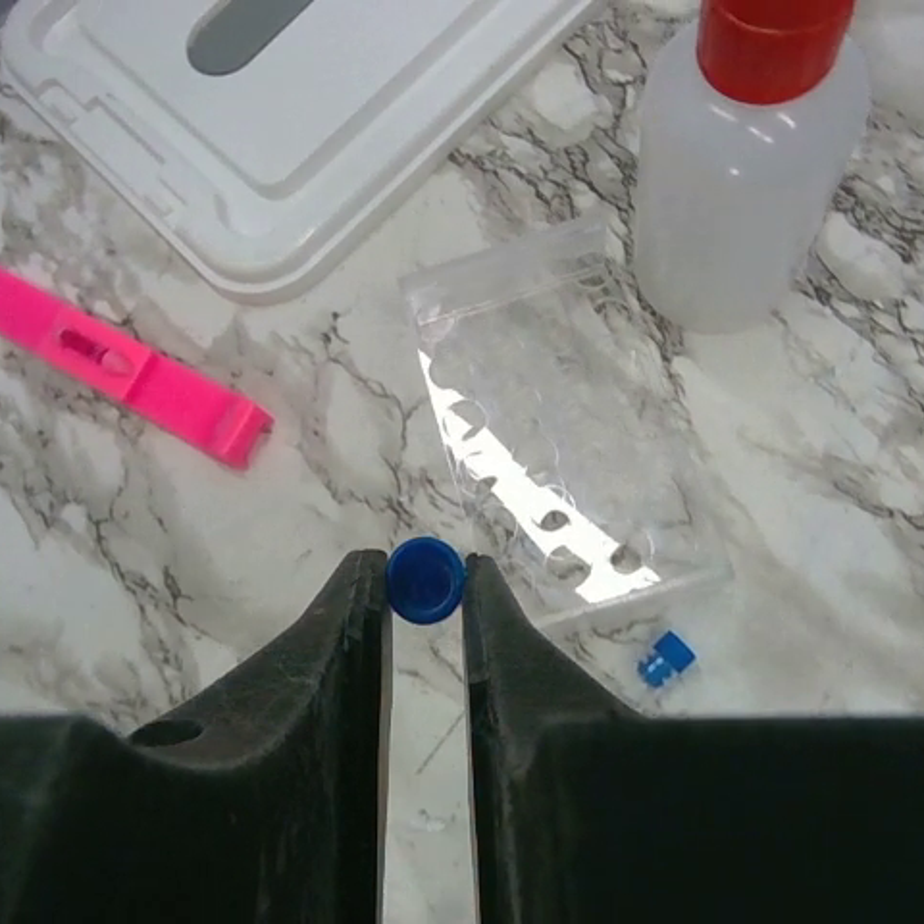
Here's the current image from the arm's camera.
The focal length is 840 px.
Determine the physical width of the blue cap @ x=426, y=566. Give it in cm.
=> 1.2 centimeters
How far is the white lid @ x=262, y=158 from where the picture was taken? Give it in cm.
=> 34.2 centimeters
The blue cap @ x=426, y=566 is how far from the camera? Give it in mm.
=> 131 millimeters
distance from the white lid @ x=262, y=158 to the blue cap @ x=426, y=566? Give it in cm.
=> 26.6 centimeters
